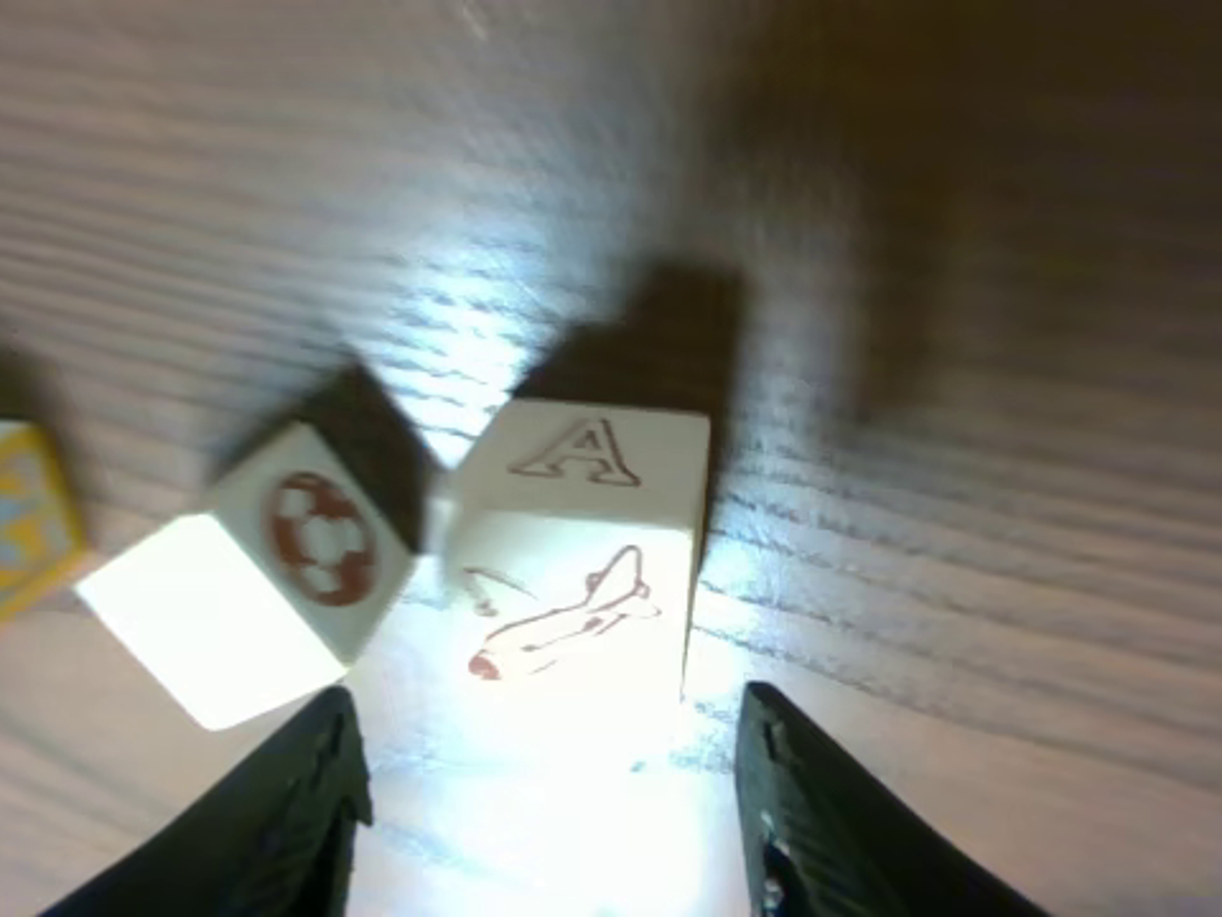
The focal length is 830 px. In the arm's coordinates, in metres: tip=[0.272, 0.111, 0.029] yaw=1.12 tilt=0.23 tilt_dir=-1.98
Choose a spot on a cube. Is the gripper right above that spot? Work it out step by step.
Cube: pixel (581, 475)
Where the gripper would land: (555, 696)
Offset right in the picture ~ 0.001 m
Offset up in the picture ~ 0.027 m
Picture right, in the arm's axes = (cos(yaw), sin(yaw)) = (cos(1.12), sin(1.12)) = (0.436, 0.900)
Picture up, in the arm's axes = (-sin(yaw), cos(yaw)) = (-0.900, 0.436)
Move = offset right * picture right + offset up * picture up = 0.001 * (0.436, 0.900) + 0.027 * (-0.900, 0.436) = (-0.024, 0.013) m
New position = tip + move = (0.272, 0.111) + (-0.024, 0.013) = (0.248, 0.124) m
Length of the move = sqrt((-0.024)**2 + 0.013**2) = 0.027 m
Lined up (within 0.02 m)? 0.027 >= 0.02, so no
